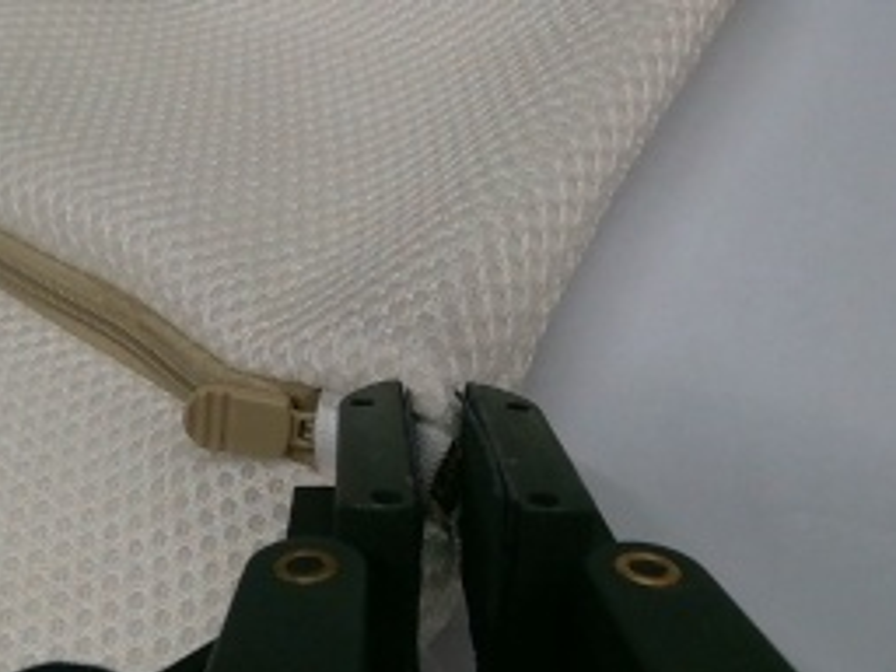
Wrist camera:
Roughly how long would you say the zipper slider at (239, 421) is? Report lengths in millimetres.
about 18 millimetres
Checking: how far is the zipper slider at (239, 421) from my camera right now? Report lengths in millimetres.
about 103 millimetres
